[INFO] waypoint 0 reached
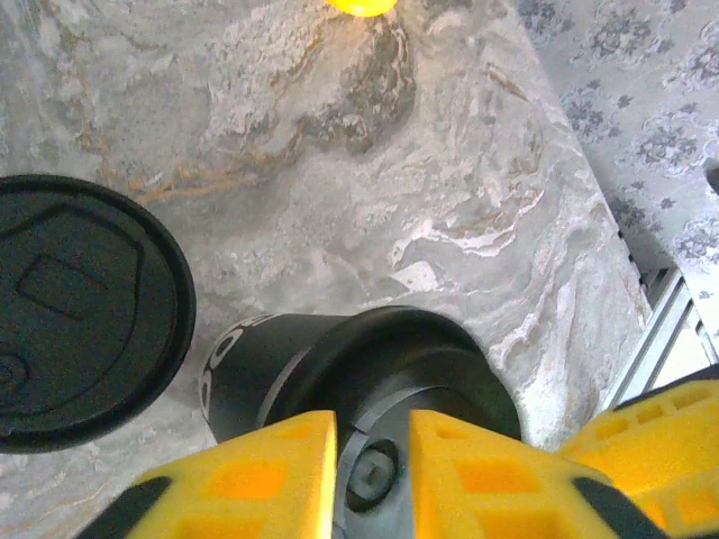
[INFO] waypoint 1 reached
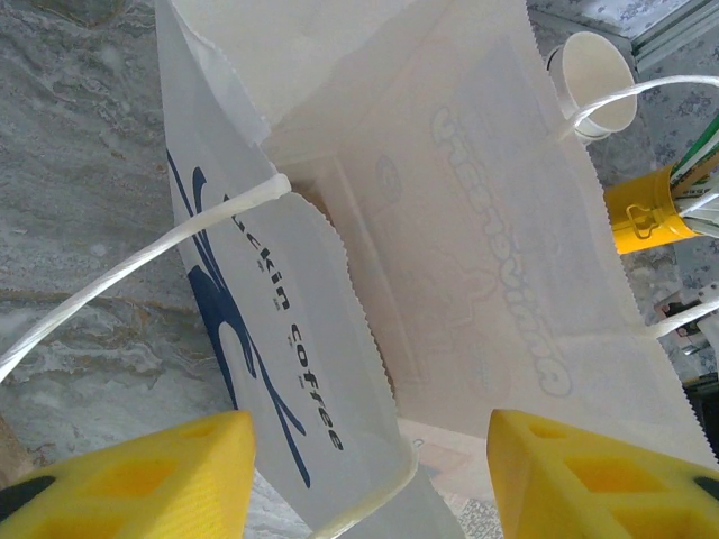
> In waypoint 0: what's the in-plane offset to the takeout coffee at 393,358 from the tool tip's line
0.006 m right, 0.002 m up
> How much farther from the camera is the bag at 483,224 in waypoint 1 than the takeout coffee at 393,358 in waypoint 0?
0.079 m
